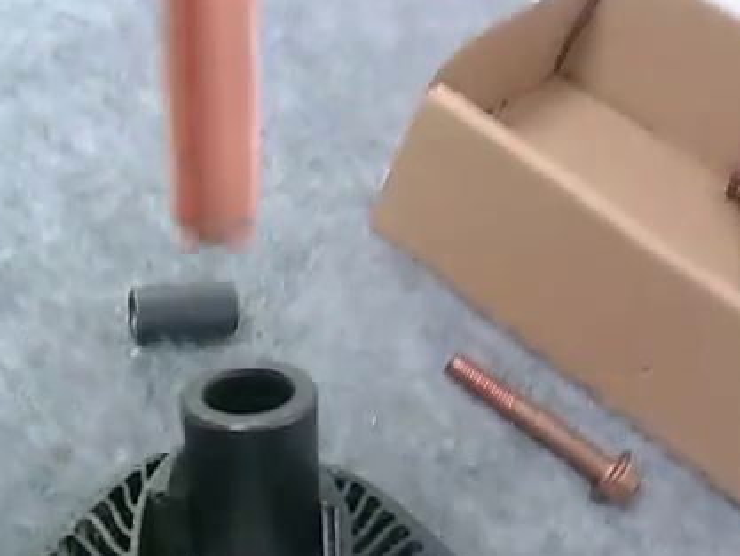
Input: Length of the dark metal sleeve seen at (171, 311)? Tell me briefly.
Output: 3.6 centimeters end to end.
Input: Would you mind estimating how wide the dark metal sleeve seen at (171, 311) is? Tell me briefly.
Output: 1.8 centimeters wide.
